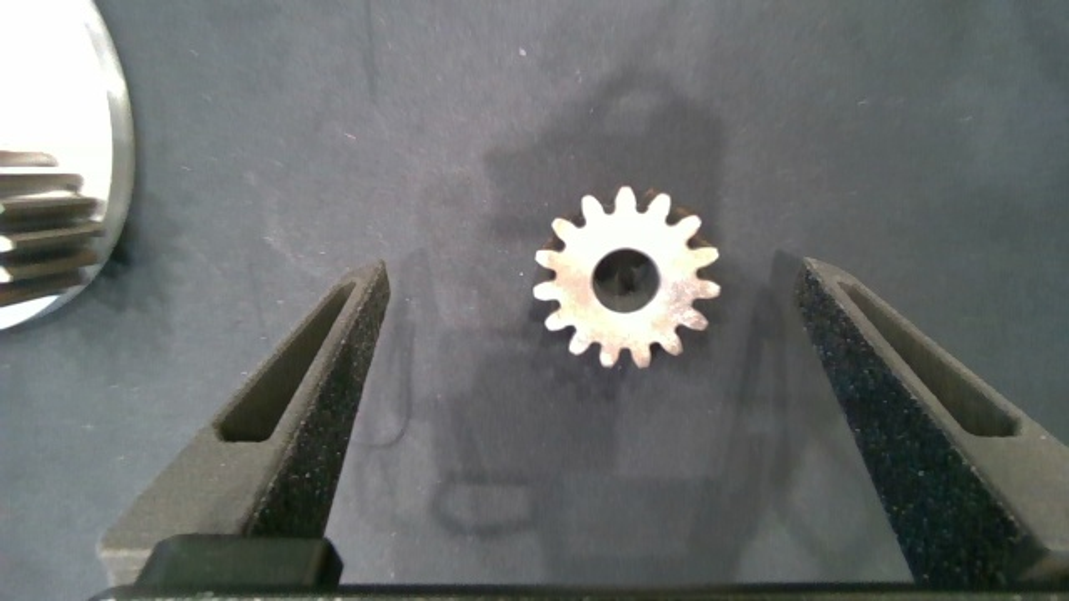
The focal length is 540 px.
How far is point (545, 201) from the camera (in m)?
0.144
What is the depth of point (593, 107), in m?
0.137
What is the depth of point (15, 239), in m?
0.129
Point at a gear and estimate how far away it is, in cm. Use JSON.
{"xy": [625, 286], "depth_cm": 14.5}
